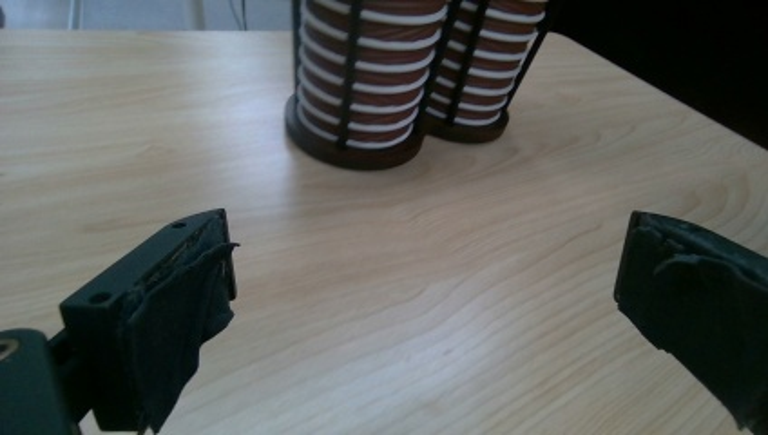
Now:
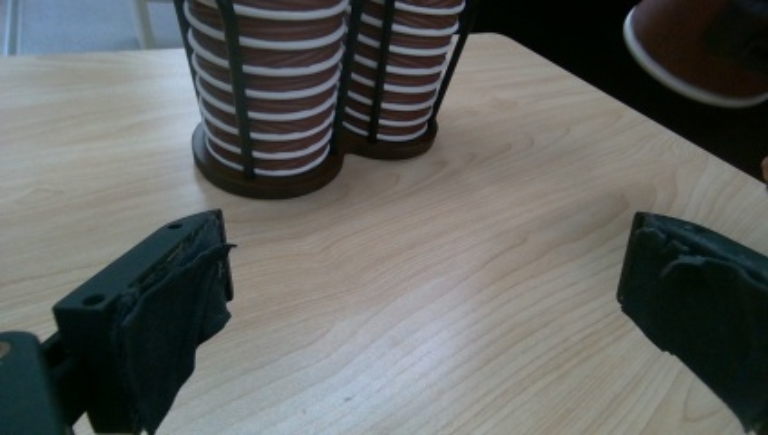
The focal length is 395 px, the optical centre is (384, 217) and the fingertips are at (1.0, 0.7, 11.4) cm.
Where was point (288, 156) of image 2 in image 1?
[381, 129]
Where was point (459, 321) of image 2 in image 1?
[544, 293]
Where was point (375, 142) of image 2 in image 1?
[452, 125]
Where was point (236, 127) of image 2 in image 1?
[339, 98]
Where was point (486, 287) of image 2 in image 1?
[566, 265]
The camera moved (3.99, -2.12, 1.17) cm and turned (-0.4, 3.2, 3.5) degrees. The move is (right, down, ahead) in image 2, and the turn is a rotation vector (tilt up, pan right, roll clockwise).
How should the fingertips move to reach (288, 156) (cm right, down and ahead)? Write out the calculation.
Same point in image 1: (381, 129)
Lens distortion: small
Corrected for the turn = (381, 129) rotated by (0.4, -3.2, -3.5) degrees = (353, 127)
Shift in x = 353 − 288 = 65 px
Pixels from centre = 353 − 384 = -31 px
Depth = (focal length × move right − pixels from centre × move ahead) / shift = (395 × 3.99 − (-31) × 1.17) / 65 = (1576.05 − (-36.27)) / 65 = 1612.32 / 65 = 24.8 cm
Right of the camera = (x − centre x) × depth / focal length = (288 − 384) × 24.8 / 395 = -6.0 cm
Down from the camera = (y − centre y) × depth / focal length = (156 − 217) × 24.8 / 395 = -3.8 cm
Offset = (right, down, depth) − fingertips = (-6.0, -3.8, 24.8) − (1.0, 0.7, 11.4) = (-7.0, -4.5, 13.4) cm
Would closing now pinch that exact spot? no
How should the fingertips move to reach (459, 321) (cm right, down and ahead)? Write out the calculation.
Same point in image 1: (544, 293)
Lens distortion: small
Corrected for the turn = (544, 293) rotated by (0.4, -3.2, -3.5) degrees = (523, 280)
Shift in x = 523 − 459 = 64 px
Pixels from centre = 523 − 384 = 139 px
Depth = (focal length × move right − pixels from centre × move ahead) / shift = (395 × 3.99 − 139 × 1.17) / 64 = (1576.05 − 162.63) / 64 = 1413.42 / 64 = 22.1 cm
Right of the camera = (x − centre x) × depth / focal length = (459 − 384) × 22.1 / 395 = 4.2 cm
Down from the camera = (y − centre y) × depth / focal length = (321 − 217) × 22.1 / 395 = 5.8 cm
Offset = (right, down, depth) − fingertips = (4.2, 5.8, 22.1) − (1.0, 0.7, 11.4) = (3.2, 5.1, 10.7) cm
Would closing now pinch that exact spot? no
